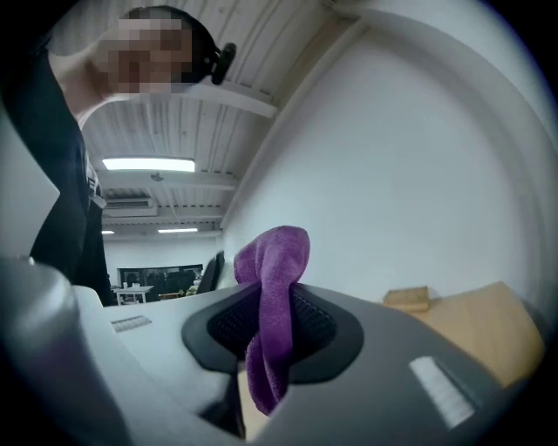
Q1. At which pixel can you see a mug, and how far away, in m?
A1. Not in the image

Q2. Point to the cloth, then give the depth in m.
A2. (275,314), 0.083 metres

